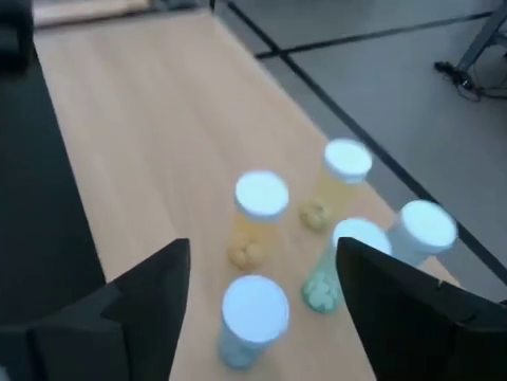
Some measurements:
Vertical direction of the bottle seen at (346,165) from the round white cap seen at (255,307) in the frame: up
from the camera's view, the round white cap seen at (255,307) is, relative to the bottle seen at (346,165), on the left.
